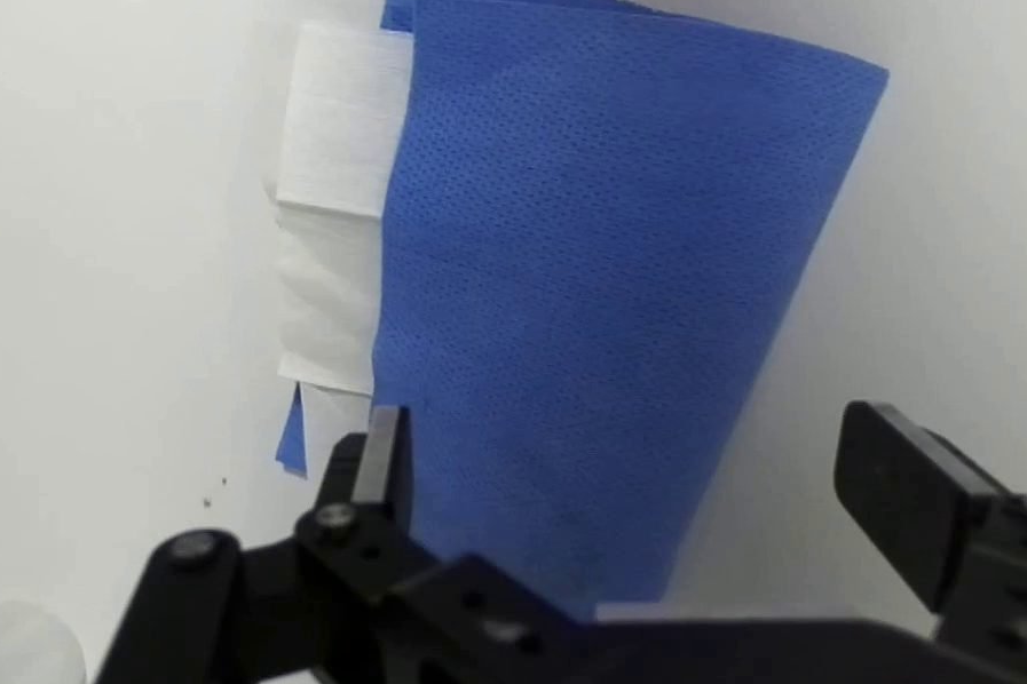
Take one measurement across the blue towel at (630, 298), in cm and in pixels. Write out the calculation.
Real size ≈ 15.8 cm
Edge pixels: (388, 194), (763, 356)
Size in the image = sqrt((763 - 388)^2 + (356 - 194)^2) = 408 px
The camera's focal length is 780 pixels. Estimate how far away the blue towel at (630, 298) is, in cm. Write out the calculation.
Depth = focal length * real size / size in the image = 780 * 15.8 / 408 = 30.2 cm
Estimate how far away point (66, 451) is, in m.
0.43
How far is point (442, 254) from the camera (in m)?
0.31
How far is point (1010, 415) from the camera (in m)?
0.30
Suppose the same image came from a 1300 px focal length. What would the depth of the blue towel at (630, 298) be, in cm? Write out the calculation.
Depth = focal length * real size / size in the image = 1300 * 15.8 / 408 = 50.3 cm
